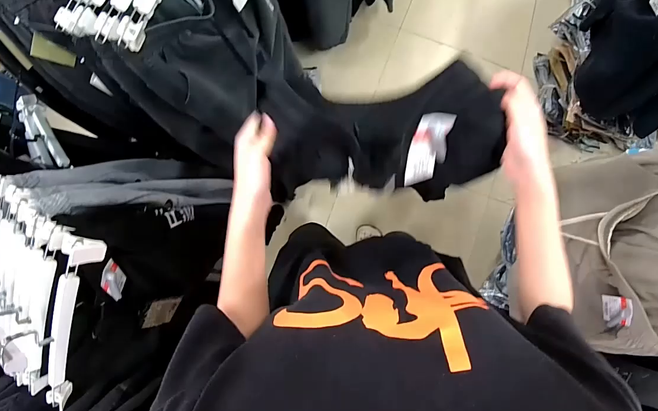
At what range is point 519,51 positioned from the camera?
4.535ft

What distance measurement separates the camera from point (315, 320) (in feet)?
0.939

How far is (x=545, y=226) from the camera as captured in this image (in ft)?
1.142

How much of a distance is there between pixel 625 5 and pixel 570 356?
2.952 feet

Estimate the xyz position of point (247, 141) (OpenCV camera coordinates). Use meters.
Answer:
(-0.090, -0.068, 0.383)

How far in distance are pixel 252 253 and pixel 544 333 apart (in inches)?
12.48

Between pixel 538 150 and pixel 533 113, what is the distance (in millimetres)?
43

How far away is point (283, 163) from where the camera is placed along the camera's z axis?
39.3 cm

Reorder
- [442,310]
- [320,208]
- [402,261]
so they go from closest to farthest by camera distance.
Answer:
[442,310], [402,261], [320,208]

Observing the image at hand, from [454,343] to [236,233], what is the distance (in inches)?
9.58

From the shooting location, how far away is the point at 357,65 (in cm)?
151.0

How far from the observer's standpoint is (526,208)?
0.359 m

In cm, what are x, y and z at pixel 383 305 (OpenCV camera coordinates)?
(4.9, 9.4, 32.9)

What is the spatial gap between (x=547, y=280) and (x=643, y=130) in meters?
0.932

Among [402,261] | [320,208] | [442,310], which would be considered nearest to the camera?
[442,310]

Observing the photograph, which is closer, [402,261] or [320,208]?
[402,261]

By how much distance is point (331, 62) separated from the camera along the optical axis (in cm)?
153.3

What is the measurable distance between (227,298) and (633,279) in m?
0.584

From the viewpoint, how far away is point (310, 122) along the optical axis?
35.3 centimetres

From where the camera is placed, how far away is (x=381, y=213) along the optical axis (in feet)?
4.799

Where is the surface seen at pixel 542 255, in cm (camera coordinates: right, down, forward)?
(23.9, 6.2, 35.7)
